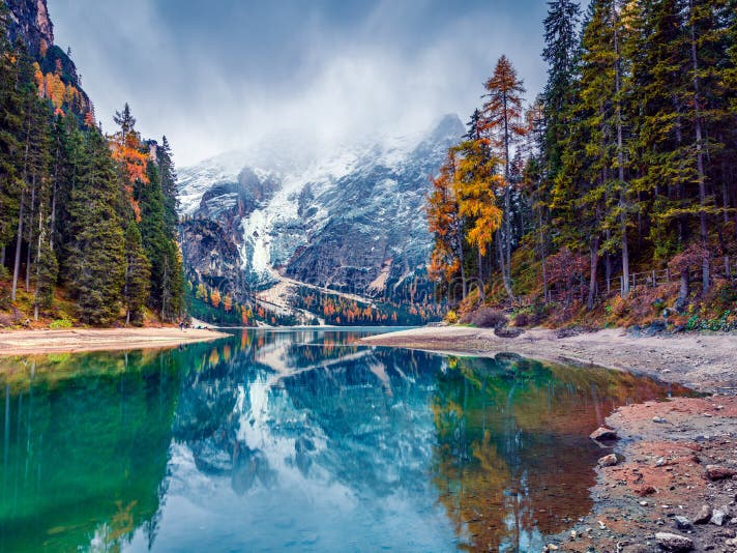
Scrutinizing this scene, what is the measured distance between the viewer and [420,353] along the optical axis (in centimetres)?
3177

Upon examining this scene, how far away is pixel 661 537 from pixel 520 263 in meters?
44.3

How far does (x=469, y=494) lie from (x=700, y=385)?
1124cm

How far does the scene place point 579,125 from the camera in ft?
94.7

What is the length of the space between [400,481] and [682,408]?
791 centimetres

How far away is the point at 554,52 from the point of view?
125ft

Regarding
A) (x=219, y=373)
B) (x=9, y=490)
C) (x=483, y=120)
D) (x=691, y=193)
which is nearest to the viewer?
(x=9, y=490)

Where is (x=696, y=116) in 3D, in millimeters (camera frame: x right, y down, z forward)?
(17301, -8431, 20791)

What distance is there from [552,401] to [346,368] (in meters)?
14.7

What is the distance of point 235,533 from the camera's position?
212 inches

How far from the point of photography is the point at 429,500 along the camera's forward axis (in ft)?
20.1

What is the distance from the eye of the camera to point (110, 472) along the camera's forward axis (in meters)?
7.61

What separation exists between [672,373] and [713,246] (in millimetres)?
10981

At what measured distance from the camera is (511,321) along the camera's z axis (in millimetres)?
33861

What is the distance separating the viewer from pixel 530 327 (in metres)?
31.8

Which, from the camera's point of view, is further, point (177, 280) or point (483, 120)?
point (177, 280)

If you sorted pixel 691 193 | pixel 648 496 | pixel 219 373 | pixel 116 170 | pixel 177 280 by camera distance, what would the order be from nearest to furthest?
1. pixel 648 496
2. pixel 219 373
3. pixel 691 193
4. pixel 116 170
5. pixel 177 280

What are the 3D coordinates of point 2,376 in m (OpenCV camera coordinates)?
(-15.26, 4.18, 16.87)

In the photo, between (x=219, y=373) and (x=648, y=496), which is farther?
(x=219, y=373)

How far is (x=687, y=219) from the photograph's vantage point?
23793mm

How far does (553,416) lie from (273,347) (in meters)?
39.5

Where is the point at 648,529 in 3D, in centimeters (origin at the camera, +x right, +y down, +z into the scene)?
(326, 294, 458)

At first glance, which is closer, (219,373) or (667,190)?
(219,373)
